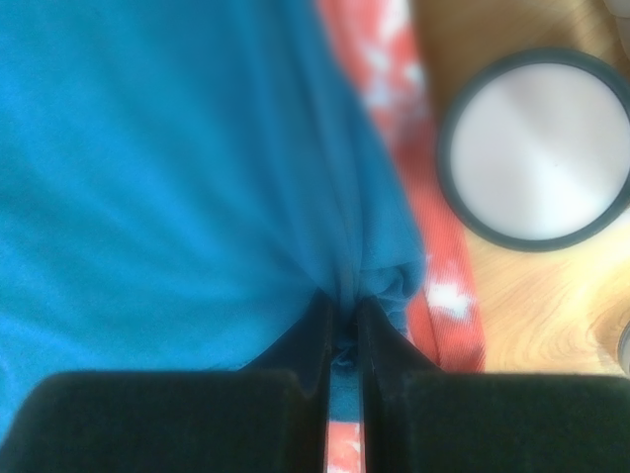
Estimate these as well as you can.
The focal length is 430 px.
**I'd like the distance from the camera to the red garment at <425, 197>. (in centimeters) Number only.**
14.7

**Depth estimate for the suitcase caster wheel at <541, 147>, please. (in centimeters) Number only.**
10.7

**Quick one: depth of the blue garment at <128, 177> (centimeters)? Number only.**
13.6

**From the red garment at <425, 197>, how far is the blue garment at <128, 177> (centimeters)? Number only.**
9.6

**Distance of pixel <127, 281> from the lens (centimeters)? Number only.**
15.0

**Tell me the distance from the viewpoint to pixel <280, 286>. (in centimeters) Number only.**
14.3

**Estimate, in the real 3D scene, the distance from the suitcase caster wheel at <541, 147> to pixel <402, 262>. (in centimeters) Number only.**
5.1

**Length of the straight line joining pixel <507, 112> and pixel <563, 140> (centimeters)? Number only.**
1.6

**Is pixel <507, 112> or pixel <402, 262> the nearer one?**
pixel <507, 112>

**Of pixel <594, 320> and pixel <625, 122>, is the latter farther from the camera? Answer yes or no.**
No.

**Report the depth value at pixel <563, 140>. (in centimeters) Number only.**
10.5

